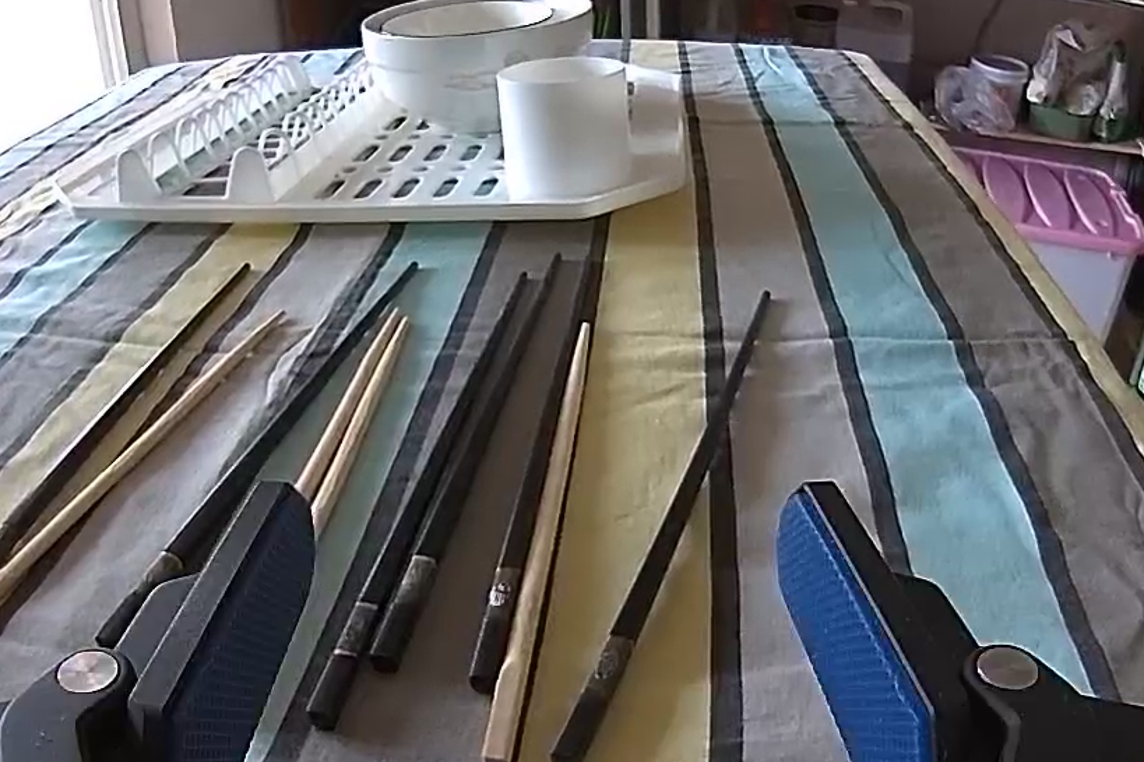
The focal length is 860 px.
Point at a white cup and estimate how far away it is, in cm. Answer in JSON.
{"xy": [563, 109], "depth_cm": 41.9}
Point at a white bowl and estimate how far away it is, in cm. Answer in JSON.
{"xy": [432, 52], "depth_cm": 50.4}
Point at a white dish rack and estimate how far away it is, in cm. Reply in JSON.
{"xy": [347, 127], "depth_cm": 57.2}
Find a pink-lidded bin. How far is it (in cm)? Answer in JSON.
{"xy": [1069, 210], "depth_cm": 133.6}
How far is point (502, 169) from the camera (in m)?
0.50
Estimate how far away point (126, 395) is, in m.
0.31
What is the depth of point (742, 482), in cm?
26.3
